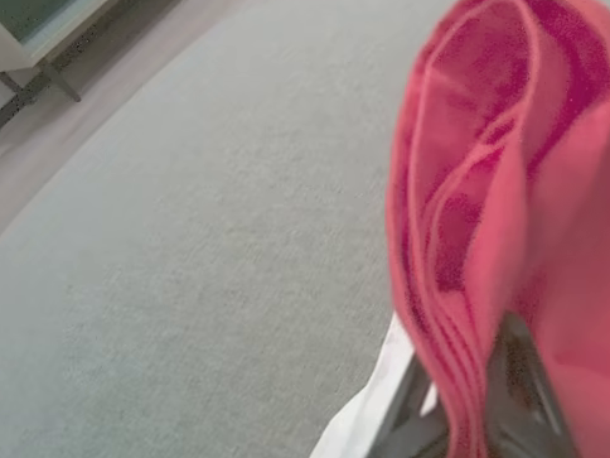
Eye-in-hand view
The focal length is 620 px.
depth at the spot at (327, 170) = 333mm
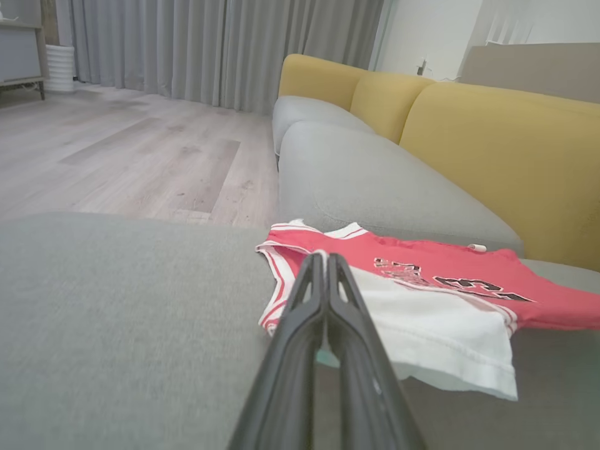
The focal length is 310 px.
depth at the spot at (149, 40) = 3191mm
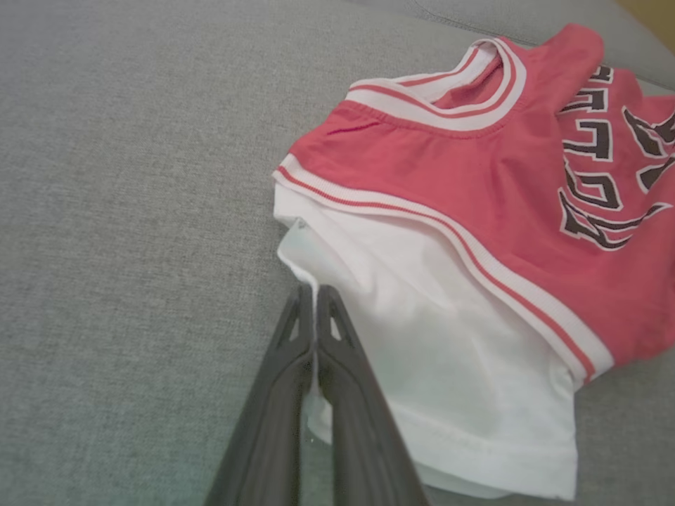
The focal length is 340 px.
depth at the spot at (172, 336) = 119mm
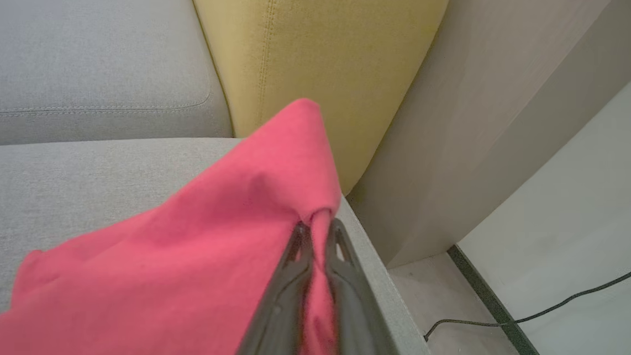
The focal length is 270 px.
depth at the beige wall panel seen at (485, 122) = 423mm
